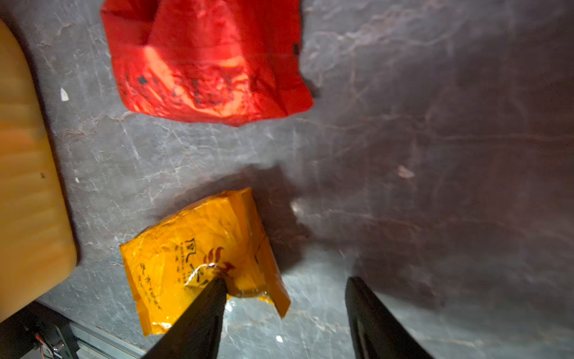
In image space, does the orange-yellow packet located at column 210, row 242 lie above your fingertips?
Yes.

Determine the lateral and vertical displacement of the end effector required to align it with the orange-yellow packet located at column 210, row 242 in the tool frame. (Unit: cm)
Shift 3.4 cm left and 2.2 cm up.

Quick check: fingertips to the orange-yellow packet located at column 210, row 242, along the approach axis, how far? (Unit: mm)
The orange-yellow packet located at column 210, row 242 is 7 mm ahead.

